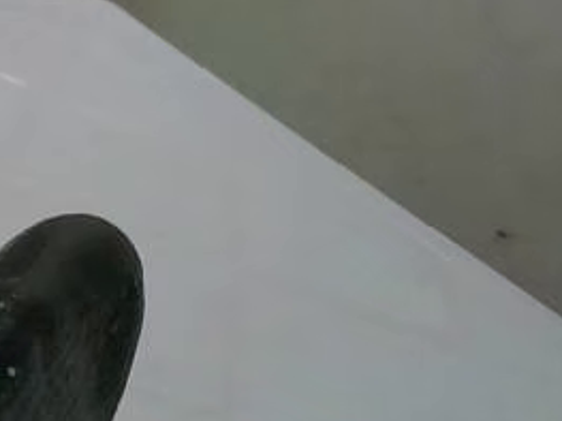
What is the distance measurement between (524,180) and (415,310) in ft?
1.324

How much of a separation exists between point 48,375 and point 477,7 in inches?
29.61

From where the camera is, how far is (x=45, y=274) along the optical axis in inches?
3.33

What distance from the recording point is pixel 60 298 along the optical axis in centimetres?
8.1

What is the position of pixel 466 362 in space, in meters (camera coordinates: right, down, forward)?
(0.082, 0.066, 0.375)

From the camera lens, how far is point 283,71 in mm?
892

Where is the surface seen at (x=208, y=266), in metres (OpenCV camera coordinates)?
(-0.030, 0.024, 0.381)

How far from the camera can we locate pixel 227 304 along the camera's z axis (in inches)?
14.09

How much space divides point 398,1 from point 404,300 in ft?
1.533

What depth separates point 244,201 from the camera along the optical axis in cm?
45.9

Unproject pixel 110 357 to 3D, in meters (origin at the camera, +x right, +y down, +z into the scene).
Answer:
(-0.018, 0.016, 0.094)

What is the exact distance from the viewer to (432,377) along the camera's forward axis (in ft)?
1.164

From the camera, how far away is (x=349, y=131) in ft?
2.782

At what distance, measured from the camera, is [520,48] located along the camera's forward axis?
76.1 cm

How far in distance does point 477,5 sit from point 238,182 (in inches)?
15.51

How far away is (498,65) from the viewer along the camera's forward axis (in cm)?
77.0
